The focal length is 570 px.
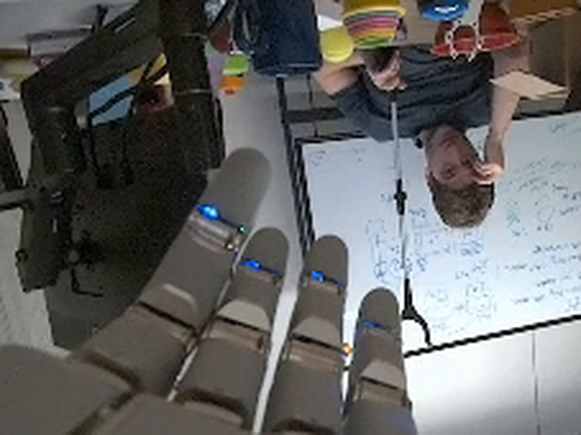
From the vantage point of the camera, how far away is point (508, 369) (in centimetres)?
238.5

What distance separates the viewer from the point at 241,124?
90.32 inches

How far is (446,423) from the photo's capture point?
237.1 centimetres

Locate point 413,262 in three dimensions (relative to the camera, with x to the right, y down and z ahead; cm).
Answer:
(46.3, 15.3, 206.2)

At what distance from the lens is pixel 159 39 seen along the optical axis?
575 millimetres

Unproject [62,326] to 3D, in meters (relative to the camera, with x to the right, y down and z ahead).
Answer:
(-0.389, 0.187, 1.105)

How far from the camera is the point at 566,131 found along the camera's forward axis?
209.7cm

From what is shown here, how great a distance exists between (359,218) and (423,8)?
4.066ft

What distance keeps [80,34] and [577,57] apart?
826 mm

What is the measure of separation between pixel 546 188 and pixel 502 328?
0.542 meters

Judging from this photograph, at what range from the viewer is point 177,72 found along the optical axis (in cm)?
56.2

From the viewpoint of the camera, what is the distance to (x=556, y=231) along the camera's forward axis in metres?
2.111

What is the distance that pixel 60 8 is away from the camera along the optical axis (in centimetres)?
78.3

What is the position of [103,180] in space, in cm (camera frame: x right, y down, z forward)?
(-26.1, -4.3, 93.3)

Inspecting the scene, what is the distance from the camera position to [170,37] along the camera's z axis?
56.1 centimetres

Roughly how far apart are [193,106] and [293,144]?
1.446m
